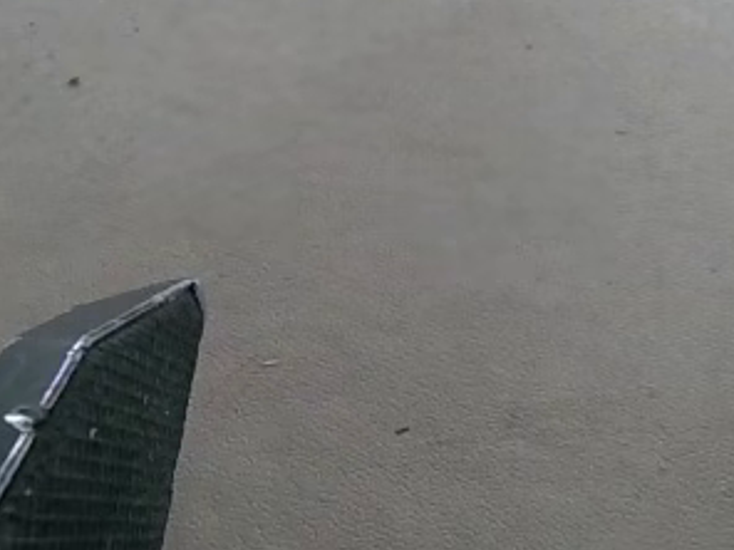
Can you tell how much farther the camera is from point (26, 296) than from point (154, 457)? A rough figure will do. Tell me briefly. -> Looks like 41mm.
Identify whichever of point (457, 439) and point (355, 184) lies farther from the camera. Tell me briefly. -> Point (355, 184) lies farther out.
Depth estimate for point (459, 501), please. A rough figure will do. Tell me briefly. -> About 101mm.
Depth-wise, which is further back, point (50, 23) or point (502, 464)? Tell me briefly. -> Point (50, 23) is deeper.
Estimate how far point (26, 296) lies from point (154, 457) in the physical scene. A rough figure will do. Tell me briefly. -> I'd say 49mm.
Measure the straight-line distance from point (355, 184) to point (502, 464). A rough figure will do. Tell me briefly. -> It's about 49mm.
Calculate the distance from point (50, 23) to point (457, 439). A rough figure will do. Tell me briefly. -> That's roughly 112mm.
